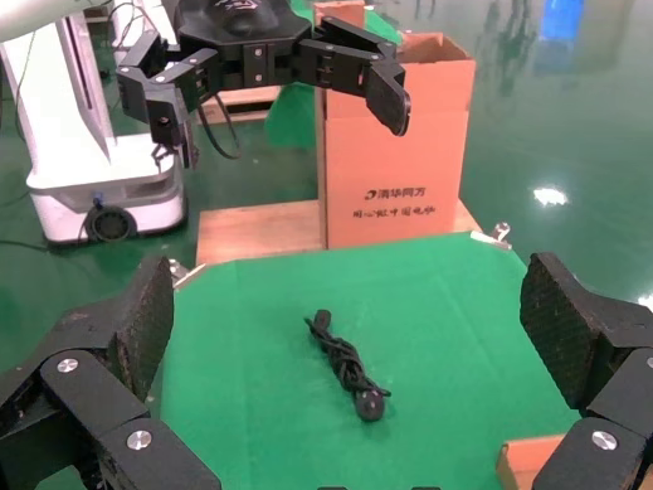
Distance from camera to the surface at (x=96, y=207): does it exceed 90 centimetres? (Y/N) Y
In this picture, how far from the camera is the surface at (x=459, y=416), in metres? 0.675 metres
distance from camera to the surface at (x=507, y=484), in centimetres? 59.6 centimetres
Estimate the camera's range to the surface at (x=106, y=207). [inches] 55.3 inches
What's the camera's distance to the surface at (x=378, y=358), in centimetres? 76.1 centimetres
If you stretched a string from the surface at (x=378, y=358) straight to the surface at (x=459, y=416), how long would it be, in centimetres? 13.7 centimetres
